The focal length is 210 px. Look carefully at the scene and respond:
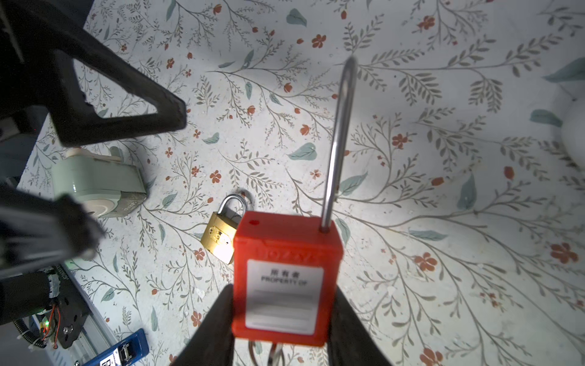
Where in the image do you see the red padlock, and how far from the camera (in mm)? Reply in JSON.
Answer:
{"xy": [285, 244], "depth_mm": 70}

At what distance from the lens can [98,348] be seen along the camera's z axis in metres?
0.31

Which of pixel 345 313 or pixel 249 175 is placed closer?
pixel 345 313

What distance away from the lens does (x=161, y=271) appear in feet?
0.94

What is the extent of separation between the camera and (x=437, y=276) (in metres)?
0.18

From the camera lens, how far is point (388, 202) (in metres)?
0.20

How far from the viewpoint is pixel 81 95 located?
0.12m

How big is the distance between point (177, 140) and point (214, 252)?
0.542 ft

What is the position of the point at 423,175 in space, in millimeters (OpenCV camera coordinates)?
(133, -2, 191)

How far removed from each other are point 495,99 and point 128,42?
526 millimetres

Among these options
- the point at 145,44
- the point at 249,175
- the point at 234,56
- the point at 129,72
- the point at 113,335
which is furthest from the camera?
the point at 145,44

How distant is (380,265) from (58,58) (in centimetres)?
26.1

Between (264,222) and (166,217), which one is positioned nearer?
(264,222)

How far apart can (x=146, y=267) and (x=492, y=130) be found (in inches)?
16.81

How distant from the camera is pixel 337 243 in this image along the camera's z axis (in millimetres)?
72

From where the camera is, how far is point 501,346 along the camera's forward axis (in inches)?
6.33

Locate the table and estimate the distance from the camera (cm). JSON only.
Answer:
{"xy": [443, 95], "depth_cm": 19.3}

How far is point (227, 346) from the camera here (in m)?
0.08

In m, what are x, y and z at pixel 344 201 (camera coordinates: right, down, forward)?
(0.065, 0.022, 0.213)
